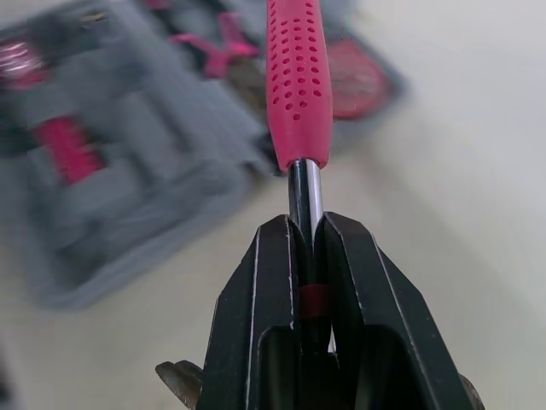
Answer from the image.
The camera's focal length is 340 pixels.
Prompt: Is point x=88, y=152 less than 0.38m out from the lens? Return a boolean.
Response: True

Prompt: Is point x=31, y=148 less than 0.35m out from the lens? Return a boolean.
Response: True

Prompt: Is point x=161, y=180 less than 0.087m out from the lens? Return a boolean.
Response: False

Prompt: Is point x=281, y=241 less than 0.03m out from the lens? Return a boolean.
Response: False

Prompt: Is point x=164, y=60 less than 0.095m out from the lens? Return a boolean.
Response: False

